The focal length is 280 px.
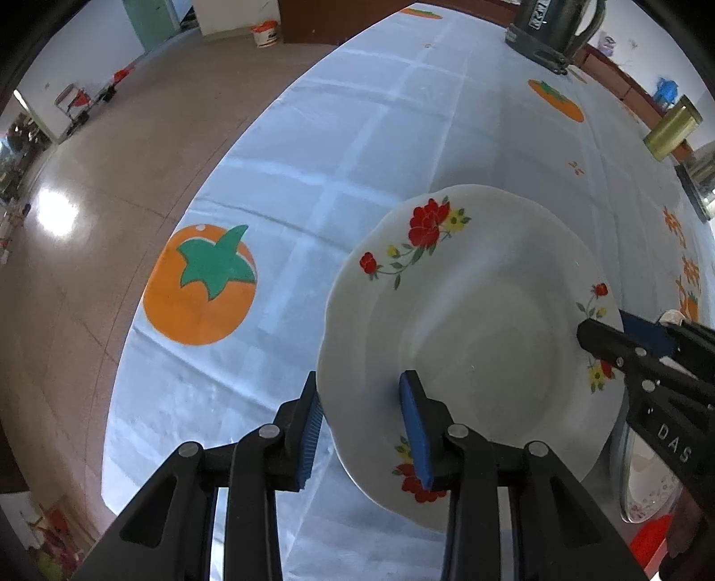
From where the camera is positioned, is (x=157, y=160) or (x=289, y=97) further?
(x=157, y=160)

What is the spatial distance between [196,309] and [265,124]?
15.8 centimetres

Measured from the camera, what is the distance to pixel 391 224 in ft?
0.393

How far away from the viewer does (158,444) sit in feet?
0.402

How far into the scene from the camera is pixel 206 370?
13.5 cm

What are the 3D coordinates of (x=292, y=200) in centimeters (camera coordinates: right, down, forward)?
(-4.3, -6.7, 16.0)

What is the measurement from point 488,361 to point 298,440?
0.348 feet

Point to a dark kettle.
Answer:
[554,27]

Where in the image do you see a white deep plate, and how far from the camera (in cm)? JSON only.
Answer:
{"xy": [469, 304], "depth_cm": 13.8}

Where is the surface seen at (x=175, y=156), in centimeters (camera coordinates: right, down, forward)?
(-112.0, -91.6, 119.4)

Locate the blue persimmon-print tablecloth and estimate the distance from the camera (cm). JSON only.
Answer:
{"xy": [357, 156], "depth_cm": 16.9}

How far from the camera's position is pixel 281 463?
67mm

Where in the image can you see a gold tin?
(673, 127)

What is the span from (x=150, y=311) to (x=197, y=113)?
2.034 metres

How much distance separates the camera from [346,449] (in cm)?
10.1

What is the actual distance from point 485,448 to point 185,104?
2463 mm

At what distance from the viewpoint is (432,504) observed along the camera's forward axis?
0.323ft

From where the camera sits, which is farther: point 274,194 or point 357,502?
point 274,194

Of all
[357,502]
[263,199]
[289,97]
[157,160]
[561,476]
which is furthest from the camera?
[157,160]

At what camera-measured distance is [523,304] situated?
0.457ft

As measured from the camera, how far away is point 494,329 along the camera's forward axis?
0.449 ft
